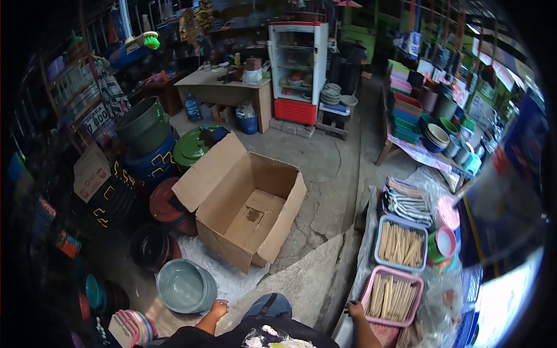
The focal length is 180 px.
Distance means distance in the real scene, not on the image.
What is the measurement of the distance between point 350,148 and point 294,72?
3.901ft

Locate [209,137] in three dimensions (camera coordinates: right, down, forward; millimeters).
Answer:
(-558, -305, 1327)

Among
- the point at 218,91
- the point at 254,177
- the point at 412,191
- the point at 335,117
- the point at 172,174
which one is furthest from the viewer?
the point at 335,117

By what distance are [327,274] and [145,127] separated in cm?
175.7

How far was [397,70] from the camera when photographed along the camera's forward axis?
1823 mm

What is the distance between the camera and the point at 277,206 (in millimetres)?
1632

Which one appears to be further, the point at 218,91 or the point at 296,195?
the point at 218,91

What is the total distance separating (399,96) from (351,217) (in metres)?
1.472

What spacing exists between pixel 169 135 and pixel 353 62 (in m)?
2.346

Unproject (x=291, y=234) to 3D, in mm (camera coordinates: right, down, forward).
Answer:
(104, 501, 1479)

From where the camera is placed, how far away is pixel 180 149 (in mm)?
1224

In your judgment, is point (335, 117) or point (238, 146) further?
point (335, 117)

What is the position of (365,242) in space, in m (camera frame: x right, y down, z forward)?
(0.580, 0.451, 1.057)

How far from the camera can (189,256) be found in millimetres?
1295

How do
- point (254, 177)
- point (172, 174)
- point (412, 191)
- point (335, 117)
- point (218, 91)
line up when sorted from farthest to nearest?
point (335, 117) > point (218, 91) > point (254, 177) > point (172, 174) > point (412, 191)

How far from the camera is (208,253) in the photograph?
1329 millimetres

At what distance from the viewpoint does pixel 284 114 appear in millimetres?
2198

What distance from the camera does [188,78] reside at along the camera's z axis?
6.641 ft

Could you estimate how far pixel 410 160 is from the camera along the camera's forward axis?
73.43 inches

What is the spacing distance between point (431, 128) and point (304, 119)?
63.36 inches

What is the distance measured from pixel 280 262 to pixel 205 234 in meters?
0.668

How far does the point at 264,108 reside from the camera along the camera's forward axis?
210.0cm

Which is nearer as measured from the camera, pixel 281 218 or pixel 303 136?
pixel 281 218
